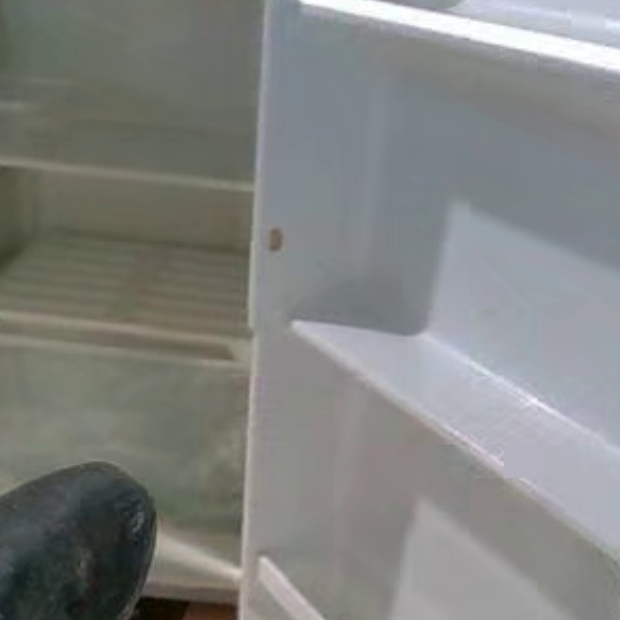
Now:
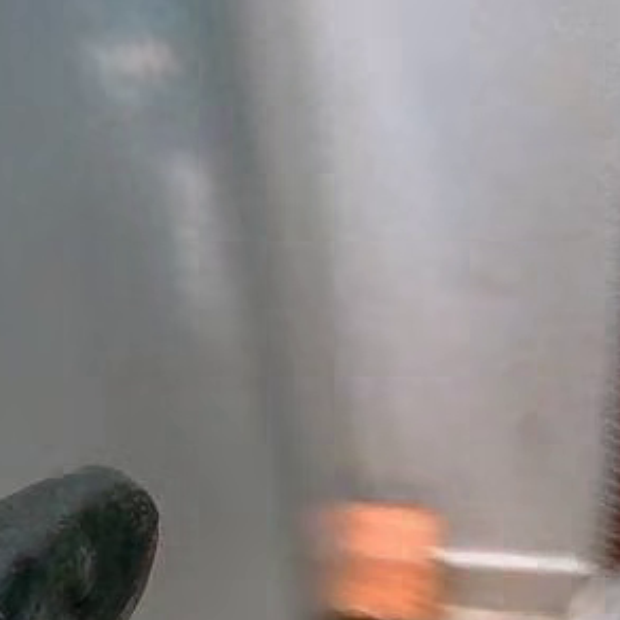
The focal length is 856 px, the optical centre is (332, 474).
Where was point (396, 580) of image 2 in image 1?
hidden
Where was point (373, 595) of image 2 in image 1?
hidden
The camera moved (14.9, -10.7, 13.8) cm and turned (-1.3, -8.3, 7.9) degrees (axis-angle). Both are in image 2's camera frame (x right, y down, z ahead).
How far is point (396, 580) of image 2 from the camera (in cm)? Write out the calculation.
Match in image 1: hidden, so can't triangulate
Depth: about 94.0 cm
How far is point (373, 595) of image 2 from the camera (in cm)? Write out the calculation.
Match in image 1: hidden, so can't triangulate
Depth: about 92.3 cm
